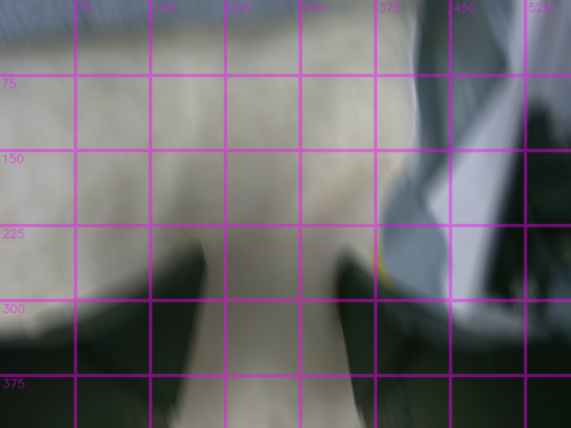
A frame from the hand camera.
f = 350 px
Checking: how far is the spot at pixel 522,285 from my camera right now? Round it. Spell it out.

thirty-one centimetres

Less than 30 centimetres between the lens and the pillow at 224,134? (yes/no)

yes

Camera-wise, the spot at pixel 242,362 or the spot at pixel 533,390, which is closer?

the spot at pixel 533,390

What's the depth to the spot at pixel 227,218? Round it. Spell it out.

fourteen centimetres

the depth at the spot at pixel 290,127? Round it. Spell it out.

thirteen centimetres

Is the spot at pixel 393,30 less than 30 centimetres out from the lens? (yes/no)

yes

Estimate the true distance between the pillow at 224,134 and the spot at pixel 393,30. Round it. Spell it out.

eight centimetres

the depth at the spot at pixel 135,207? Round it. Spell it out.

thirteen centimetres

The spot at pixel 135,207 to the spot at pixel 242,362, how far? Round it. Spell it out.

seven centimetres

